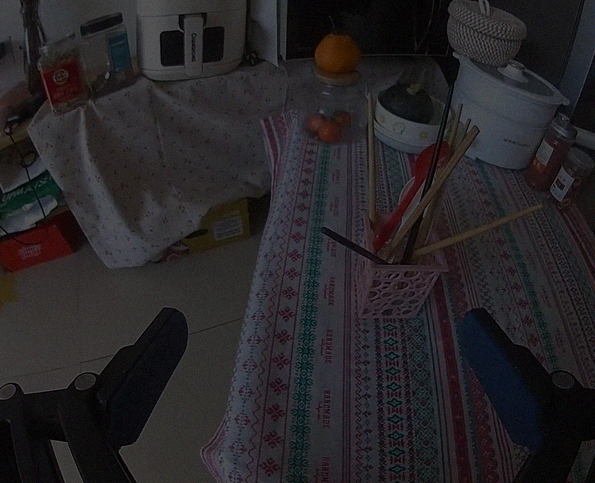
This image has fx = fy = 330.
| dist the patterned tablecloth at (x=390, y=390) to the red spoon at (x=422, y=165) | 23.2 cm |
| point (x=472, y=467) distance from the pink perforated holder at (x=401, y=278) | 22.0 cm |
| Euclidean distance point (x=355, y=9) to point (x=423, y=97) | 24.7 cm |
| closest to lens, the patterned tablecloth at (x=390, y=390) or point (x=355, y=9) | the patterned tablecloth at (x=390, y=390) |
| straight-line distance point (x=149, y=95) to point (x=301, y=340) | 54.9 cm |
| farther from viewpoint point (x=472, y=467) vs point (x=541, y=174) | point (x=541, y=174) |
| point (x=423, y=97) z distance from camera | 54.1 cm |
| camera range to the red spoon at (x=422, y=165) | 28.9 cm |
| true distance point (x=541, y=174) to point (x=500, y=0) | 57.8 cm |
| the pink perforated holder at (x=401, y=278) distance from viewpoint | 30.8 cm |
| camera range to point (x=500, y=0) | 61.0 cm |
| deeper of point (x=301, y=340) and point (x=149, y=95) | point (x=149, y=95) |
